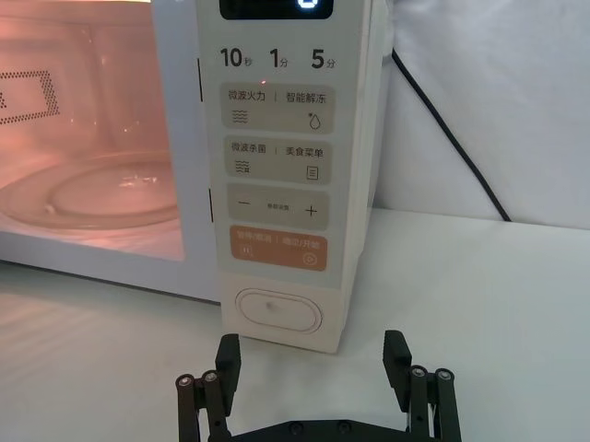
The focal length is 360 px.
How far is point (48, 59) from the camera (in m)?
0.448
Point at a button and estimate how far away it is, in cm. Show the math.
Position in the image: (277, 311)
Endpoints: (236, 302), (321, 319)
Apparent size = sqrt((321 - 236)**2 + (319 - 302)**2) = 87 px
True size ~ 5.7 cm
Distance from the camera = focal length * true size / apparent size = 360 * 5.7 / 87 = 23.6 cm
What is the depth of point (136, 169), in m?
0.471
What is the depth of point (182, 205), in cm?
22.0
